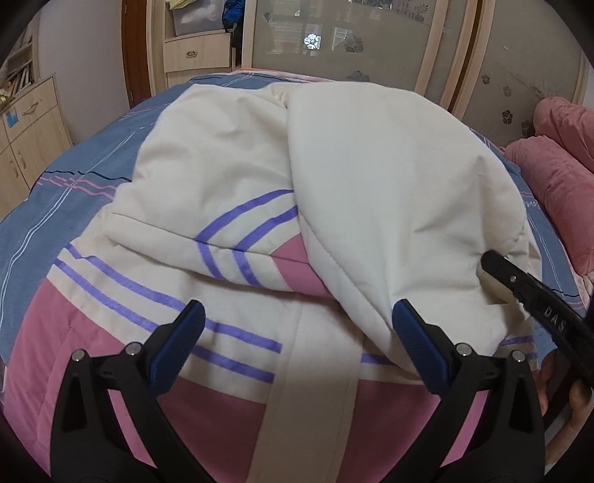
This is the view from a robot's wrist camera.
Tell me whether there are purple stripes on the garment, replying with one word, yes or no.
Yes
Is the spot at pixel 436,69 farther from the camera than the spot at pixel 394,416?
yes
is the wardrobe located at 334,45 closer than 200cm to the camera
yes
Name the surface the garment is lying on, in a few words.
A bed with a blue cover
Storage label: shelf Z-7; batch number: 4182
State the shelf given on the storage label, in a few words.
Shelf Z-7
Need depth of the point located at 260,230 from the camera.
14.8cm
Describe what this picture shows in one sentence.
A partly folded white and pink garment with purple stripes lies on a bed, with two black gripper fingers in front of it and a hand holding a black device at the right.
